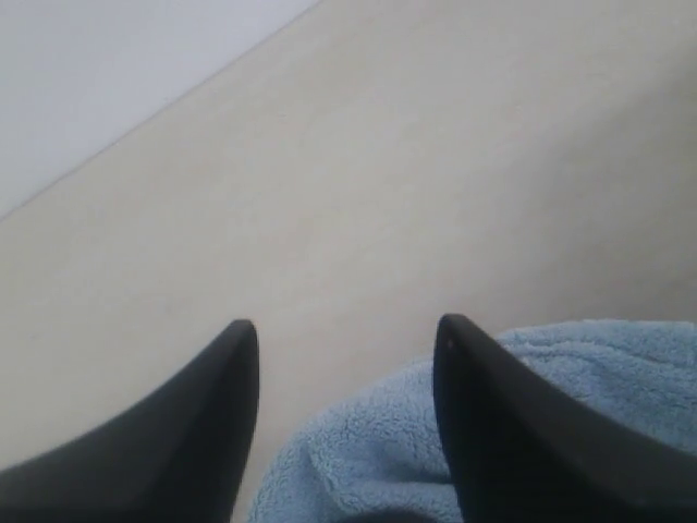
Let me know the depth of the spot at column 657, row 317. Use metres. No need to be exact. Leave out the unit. 0.21
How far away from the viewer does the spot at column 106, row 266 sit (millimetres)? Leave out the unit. 411
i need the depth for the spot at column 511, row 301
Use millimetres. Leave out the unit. 245
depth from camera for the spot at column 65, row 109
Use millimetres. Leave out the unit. 442
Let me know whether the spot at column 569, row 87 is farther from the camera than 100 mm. Yes
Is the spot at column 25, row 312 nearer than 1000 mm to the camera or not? Yes
